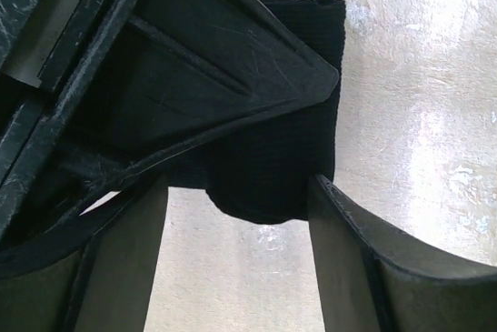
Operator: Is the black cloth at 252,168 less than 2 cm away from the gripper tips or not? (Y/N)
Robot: Y
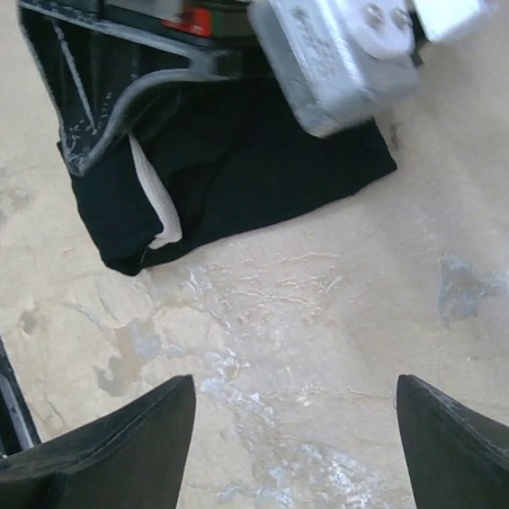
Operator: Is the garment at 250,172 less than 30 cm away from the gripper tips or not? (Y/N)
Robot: Y
